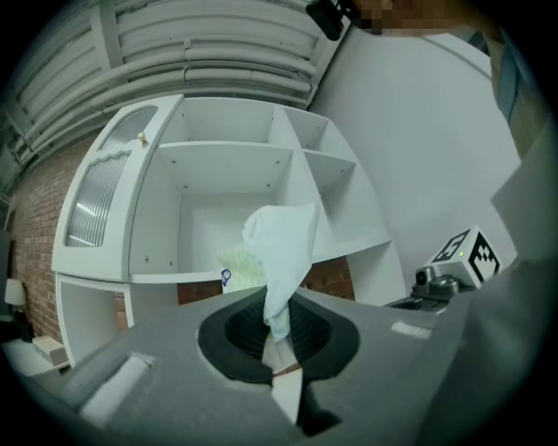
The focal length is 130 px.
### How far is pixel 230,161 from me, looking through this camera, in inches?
roughly 14.2 in

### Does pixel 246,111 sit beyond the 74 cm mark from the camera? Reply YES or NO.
NO

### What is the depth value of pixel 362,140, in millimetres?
roughly 738 mm

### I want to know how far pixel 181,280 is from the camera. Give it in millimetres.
roughly 179 mm

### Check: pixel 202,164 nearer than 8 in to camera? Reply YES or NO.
NO

